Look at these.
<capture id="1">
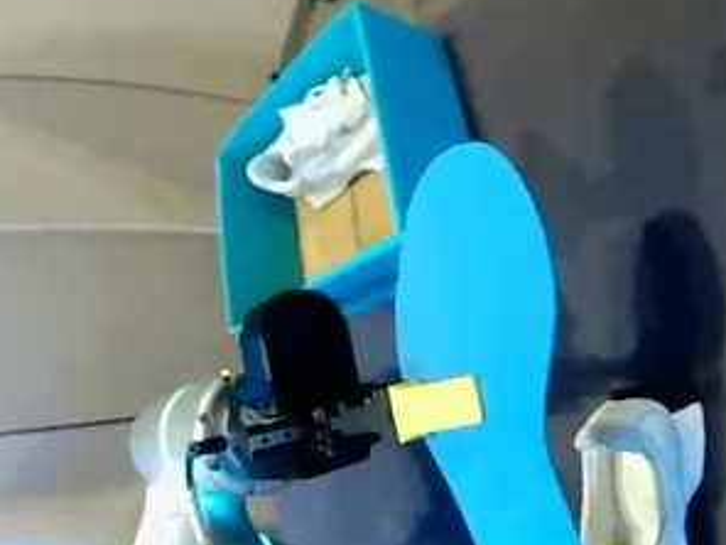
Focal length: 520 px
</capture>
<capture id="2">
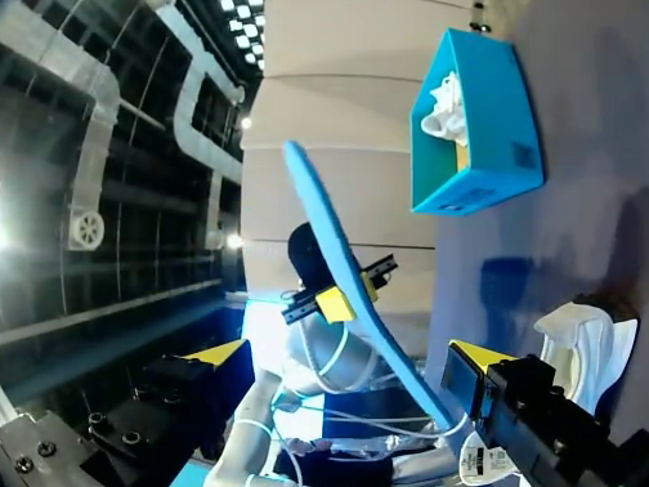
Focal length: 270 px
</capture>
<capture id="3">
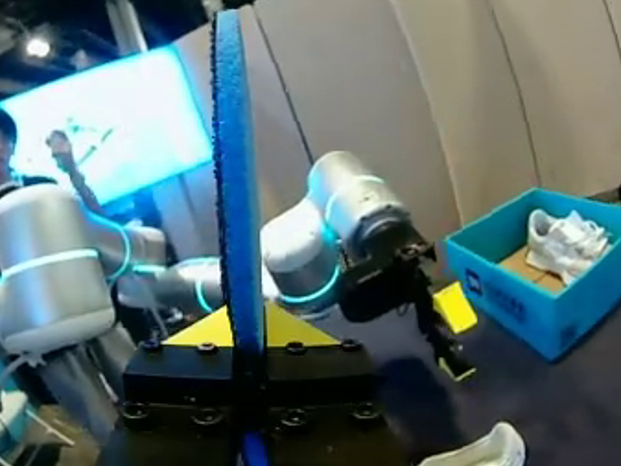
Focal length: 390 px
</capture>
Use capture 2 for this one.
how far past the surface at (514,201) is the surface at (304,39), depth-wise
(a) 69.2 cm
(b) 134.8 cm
(b) 134.8 cm
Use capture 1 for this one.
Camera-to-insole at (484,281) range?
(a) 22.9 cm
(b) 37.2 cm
(a) 22.9 cm
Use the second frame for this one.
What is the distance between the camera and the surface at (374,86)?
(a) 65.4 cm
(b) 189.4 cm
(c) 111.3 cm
(b) 189.4 cm
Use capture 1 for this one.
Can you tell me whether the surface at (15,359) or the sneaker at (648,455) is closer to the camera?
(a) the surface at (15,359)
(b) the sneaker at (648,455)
(b) the sneaker at (648,455)
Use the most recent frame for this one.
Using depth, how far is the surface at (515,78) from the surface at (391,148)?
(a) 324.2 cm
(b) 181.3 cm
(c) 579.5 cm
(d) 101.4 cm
(d) 101.4 cm
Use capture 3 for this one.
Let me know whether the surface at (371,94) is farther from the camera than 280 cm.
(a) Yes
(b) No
(b) No
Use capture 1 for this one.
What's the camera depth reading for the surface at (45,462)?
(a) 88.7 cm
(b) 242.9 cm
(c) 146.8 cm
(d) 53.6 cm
(c) 146.8 cm
